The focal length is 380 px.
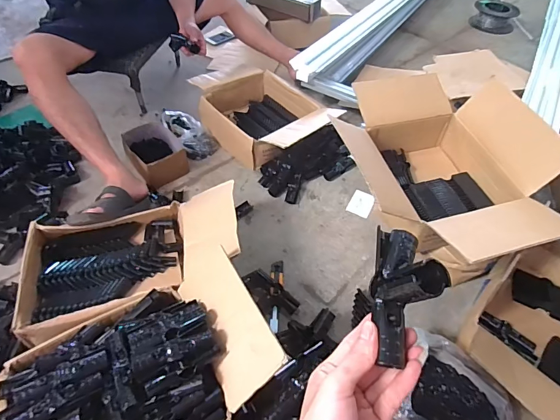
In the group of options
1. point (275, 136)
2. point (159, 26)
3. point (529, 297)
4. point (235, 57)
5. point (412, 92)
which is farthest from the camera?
point (235, 57)

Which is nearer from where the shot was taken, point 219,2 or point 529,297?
point 529,297

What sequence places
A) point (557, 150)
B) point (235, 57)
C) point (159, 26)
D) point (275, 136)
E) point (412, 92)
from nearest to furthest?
point (557, 150), point (412, 92), point (275, 136), point (159, 26), point (235, 57)

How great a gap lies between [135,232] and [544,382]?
3.011ft

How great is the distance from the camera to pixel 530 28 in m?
1.958

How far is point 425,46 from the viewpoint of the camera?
1825 millimetres

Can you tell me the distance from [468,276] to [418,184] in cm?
26.5

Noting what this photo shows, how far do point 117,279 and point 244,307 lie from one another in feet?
1.171

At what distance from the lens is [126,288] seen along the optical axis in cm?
91.1

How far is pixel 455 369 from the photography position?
2.658 ft

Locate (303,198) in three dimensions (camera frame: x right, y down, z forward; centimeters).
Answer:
(7.3, -3.9, 116.8)

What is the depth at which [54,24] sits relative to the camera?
114.0 centimetres

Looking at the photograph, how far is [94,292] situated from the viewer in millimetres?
885

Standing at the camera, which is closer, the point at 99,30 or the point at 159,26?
the point at 99,30

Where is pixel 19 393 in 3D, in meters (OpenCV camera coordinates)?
(-0.400, 0.278, 0.641)

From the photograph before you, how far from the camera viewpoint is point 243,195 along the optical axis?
1175 mm

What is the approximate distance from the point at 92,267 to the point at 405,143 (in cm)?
86.8

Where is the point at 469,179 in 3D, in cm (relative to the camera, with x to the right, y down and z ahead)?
(50.2, -8.5, 99.4)

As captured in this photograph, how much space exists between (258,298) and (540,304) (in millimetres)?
658

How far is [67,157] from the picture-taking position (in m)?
1.223

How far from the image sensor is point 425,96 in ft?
3.328

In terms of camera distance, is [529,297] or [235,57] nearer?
[529,297]

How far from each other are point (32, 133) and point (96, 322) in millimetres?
827
